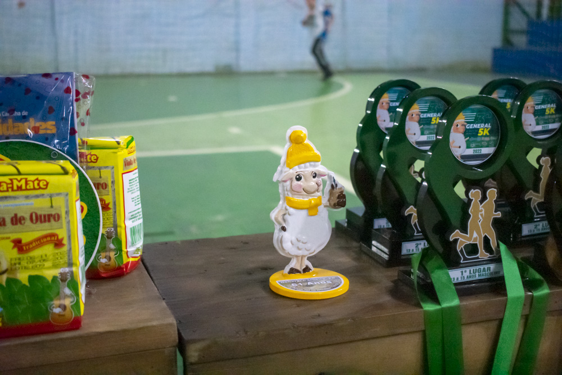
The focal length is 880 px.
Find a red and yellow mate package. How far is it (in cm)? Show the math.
Location: (115, 203)
Opposite edges: (109, 137), (121, 275)
Apparent size = sqrt((121 - 109)^2 + (275 - 137)^2) = 139 px
Physical size ≈ 18.2 cm
Depth = focal length * physical size / apparent size = 880 * 18.2 / 139 = 115.2 cm
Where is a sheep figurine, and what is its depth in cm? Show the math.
Location: (303, 202)
Opposite edges: (301, 272), (304, 128)
Apparent size = sqrt((304 - 301)^2 + (272 - 128)^2) = 144 px
Physical size ≈ 18.7 cm
Depth = focal length * physical size / apparent size = 880 * 18.7 / 144 = 114.3 cm
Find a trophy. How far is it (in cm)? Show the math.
Location: (466, 191)
Opposite edges: (457, 290), (474, 96)
Apparent size = sqrt((474 - 457)^2 + (290 - 96)^2) = 195 px
Physical size ≈ 25.6 cm
Depth = focal length * physical size / apparent size = 880 * 25.6 / 195 = 115.5 cm
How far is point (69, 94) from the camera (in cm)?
110.0
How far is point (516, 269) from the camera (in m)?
1.169
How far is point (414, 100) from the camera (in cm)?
124.3
